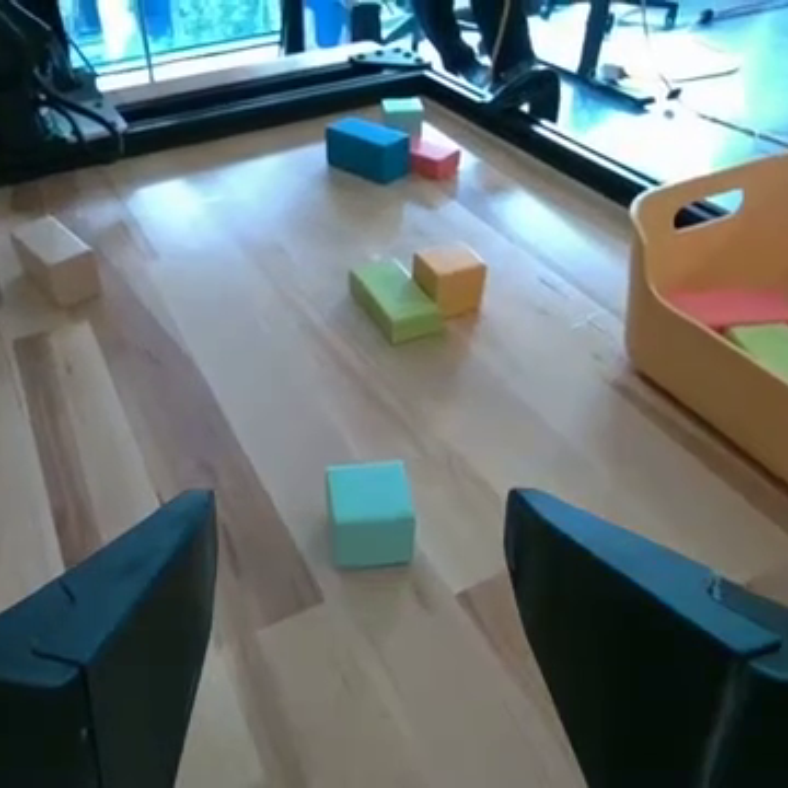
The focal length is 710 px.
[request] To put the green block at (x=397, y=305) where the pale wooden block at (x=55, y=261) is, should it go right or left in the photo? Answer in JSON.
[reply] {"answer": "left"}
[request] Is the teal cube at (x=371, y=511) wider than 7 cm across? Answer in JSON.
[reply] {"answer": false}
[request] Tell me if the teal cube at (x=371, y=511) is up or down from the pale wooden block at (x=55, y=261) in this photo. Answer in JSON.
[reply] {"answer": "down"}
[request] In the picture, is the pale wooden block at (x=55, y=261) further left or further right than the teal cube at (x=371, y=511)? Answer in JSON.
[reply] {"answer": "left"}
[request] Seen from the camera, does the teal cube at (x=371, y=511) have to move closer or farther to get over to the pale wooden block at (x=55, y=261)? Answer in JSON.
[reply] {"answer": "farther"}
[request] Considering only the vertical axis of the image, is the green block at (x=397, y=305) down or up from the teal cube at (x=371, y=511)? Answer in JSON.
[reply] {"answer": "up"}
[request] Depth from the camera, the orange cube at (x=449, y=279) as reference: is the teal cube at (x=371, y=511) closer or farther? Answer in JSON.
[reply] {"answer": "closer"}
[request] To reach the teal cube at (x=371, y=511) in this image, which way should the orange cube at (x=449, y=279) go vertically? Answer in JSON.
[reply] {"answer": "down"}
